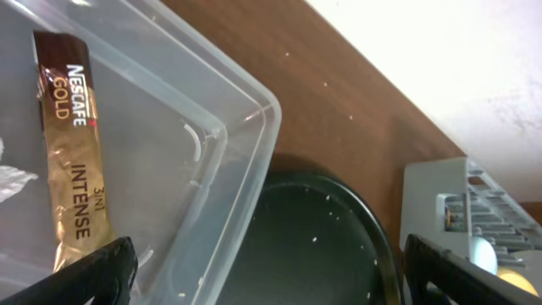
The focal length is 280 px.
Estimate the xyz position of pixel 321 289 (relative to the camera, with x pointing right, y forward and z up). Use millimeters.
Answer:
(62, 340, -169)

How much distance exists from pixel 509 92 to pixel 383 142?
0.263 meters

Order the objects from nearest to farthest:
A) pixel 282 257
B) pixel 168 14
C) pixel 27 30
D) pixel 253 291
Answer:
pixel 168 14
pixel 27 30
pixel 253 291
pixel 282 257

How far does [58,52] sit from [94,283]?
0.685 ft

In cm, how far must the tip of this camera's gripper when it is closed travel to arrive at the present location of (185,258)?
15.0

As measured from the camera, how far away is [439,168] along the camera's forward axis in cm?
47.2

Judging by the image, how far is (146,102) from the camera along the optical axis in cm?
26.3

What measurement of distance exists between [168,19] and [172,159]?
12.7 cm

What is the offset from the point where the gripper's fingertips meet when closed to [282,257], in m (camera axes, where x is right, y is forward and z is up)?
(0.013, 0.223, -0.086)

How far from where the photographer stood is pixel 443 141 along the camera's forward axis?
0.652 meters

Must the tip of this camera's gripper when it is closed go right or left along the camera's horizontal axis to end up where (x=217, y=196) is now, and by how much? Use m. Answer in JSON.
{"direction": "left", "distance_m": 0.047}

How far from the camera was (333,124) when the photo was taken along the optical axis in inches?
16.79

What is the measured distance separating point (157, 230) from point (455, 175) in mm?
451

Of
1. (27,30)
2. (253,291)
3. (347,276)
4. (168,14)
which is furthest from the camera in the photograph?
(347,276)

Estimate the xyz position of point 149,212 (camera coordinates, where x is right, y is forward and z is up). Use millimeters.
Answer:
(-109, 244, -53)

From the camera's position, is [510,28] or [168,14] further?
[510,28]

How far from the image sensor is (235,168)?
235 millimetres

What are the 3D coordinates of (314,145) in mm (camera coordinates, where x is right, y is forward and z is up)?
(61, 393, 11)

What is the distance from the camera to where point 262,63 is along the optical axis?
1.209 ft

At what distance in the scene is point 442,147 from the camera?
0.642 meters

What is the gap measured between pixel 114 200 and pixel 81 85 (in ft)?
0.314

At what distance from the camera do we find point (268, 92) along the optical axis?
22.1 cm

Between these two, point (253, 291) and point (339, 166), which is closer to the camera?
point (253, 291)

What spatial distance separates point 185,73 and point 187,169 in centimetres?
9.3

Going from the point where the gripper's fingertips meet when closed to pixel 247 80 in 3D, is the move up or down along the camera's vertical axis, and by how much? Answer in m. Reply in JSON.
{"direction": "up", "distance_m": 0.091}

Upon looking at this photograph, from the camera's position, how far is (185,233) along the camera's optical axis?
0.252m
